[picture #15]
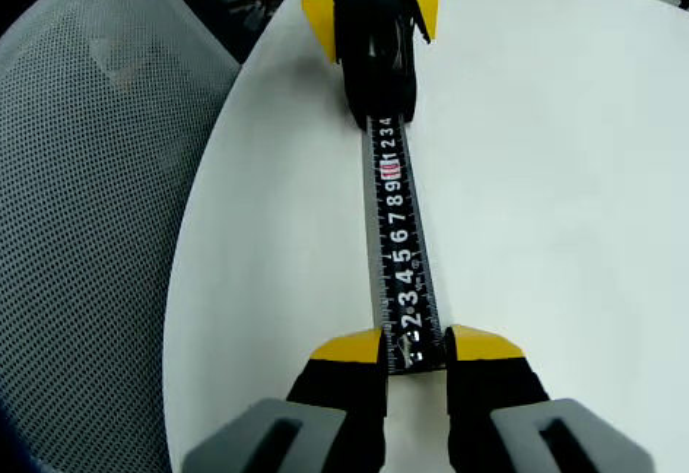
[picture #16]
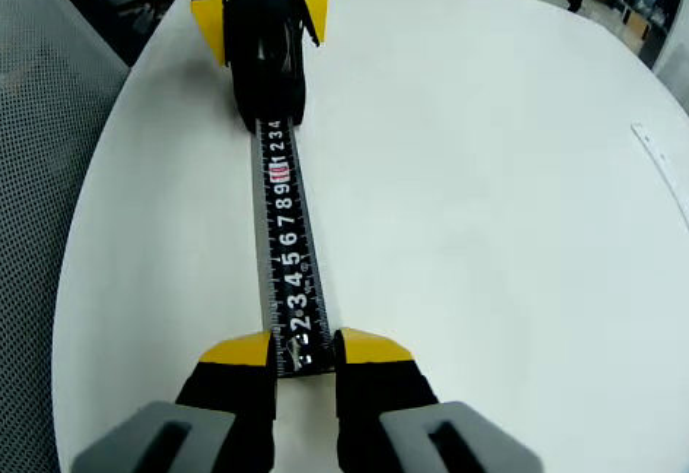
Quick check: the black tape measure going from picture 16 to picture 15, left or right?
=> right
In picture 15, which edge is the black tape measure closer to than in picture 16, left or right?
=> right
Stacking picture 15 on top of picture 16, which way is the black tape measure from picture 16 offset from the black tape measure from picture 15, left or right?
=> left
